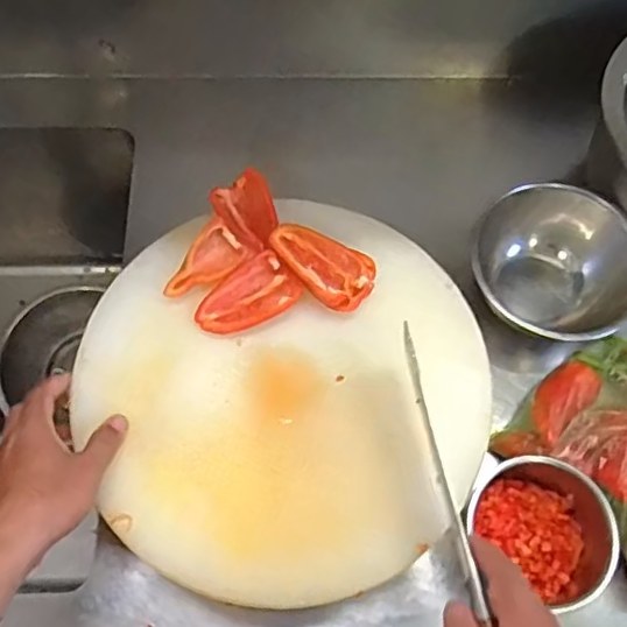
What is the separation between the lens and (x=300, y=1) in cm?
77.0

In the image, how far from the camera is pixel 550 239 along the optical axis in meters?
0.673

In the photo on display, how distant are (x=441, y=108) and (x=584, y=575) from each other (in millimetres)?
544

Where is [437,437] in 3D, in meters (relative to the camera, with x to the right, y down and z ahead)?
(0.106, 0.106, 0.571)

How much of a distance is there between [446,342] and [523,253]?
0.550 feet

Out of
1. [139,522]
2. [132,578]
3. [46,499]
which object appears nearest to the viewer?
[46,499]

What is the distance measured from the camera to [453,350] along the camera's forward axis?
1.919 feet

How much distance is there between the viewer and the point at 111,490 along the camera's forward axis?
53.6 centimetres

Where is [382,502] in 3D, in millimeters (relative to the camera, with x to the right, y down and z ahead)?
(57, 157, 551)

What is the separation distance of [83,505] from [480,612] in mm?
283

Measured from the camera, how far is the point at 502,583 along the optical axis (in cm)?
41.0

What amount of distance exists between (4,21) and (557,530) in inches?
32.83

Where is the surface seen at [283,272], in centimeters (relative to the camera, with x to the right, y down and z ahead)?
(-2.7, -3.8, 61.0)

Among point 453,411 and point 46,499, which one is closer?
point 46,499

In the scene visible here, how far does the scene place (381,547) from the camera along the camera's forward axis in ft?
1.755

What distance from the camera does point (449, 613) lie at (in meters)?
0.428

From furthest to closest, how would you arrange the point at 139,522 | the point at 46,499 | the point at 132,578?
the point at 132,578 > the point at 139,522 > the point at 46,499

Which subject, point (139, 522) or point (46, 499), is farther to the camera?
point (139, 522)

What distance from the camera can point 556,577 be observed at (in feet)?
1.827

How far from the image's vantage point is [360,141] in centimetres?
86.6

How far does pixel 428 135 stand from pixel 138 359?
476 millimetres

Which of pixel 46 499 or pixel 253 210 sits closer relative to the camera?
pixel 46 499

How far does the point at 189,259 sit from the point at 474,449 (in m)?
0.300
